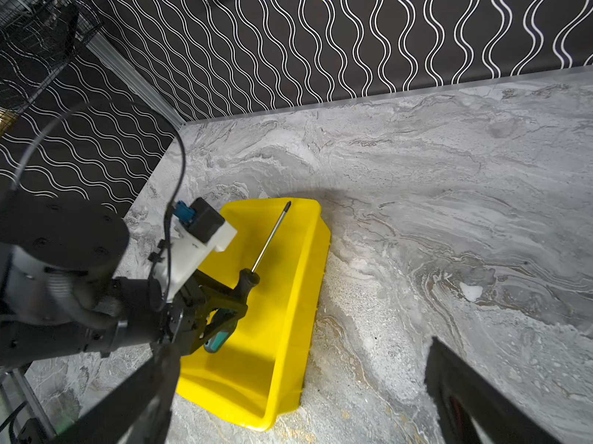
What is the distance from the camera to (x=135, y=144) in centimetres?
78.0

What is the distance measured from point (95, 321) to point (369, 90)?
544 mm

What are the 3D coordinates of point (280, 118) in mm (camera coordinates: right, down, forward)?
(-39, -231, 587)

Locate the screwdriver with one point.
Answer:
(268, 238)

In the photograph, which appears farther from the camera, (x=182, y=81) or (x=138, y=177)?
(x=138, y=177)

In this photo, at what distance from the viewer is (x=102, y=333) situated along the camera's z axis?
21.1 cm

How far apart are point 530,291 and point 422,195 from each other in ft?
0.51

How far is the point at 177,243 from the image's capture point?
24.7 centimetres

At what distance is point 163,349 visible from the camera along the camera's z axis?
3.47 inches

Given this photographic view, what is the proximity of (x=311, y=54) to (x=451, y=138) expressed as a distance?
0.31m

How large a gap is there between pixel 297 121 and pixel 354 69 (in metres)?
0.15

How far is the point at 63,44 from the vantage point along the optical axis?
53.6 centimetres

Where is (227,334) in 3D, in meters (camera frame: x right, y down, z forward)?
(-0.085, 0.131, 0.317)

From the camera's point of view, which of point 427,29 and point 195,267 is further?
point 427,29

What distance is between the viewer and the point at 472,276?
0.28m

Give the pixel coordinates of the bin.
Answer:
[280, 307]

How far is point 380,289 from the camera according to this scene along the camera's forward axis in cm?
31.7

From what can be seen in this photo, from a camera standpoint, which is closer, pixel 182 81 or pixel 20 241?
pixel 20 241

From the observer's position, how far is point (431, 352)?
0.09 meters
